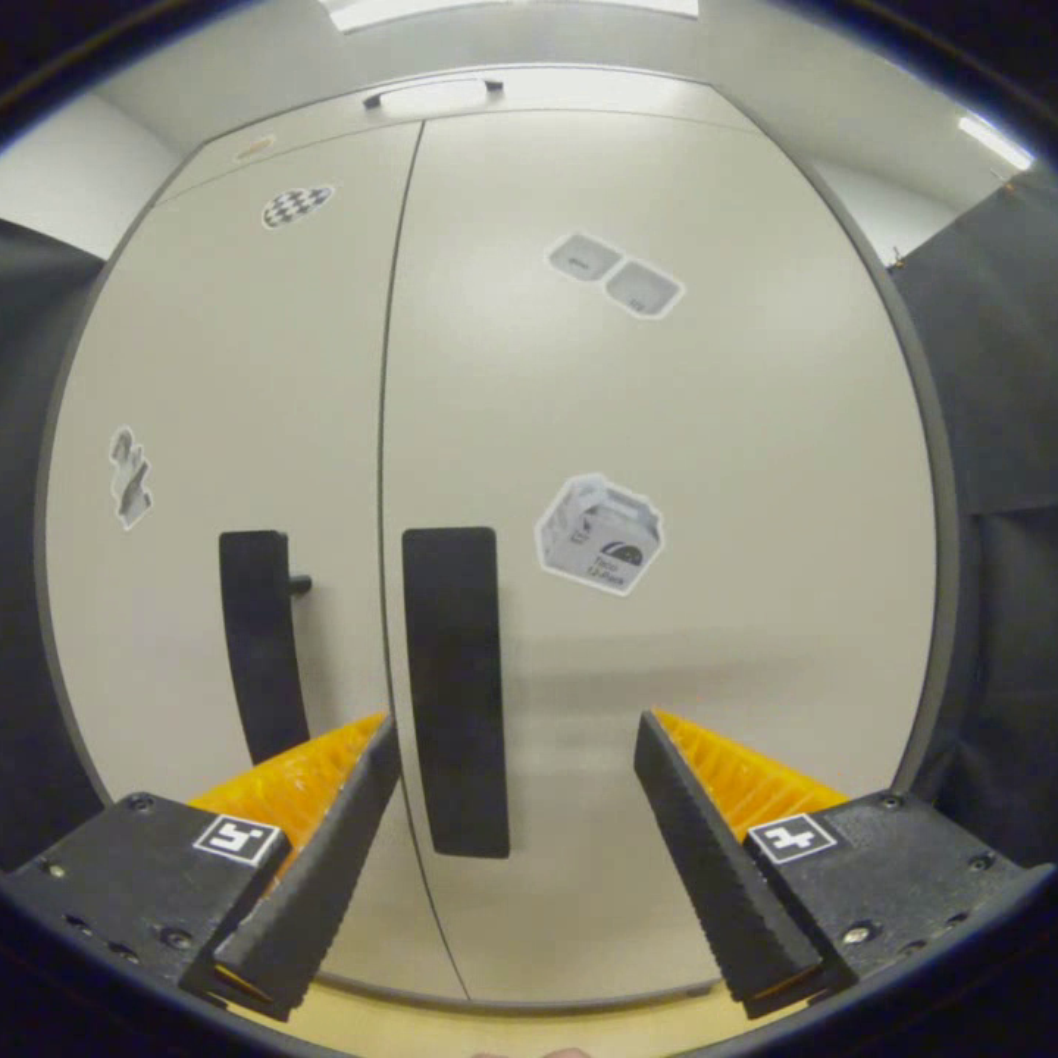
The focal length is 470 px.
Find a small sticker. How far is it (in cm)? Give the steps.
Pixel: (597, 531)
Opposite edges: (547, 508), (653, 563)
Size in pixels = √((653 − 547)² + (563 − 508)²) = 119 px
Physical size ≈ 4.5 cm
Depth = focal length × physical size ÷ size in pixels = 470 × 4.5 ÷ 119 = 17.8 cm
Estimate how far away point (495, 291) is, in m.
0.171
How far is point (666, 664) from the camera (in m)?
0.166
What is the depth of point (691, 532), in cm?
16.5
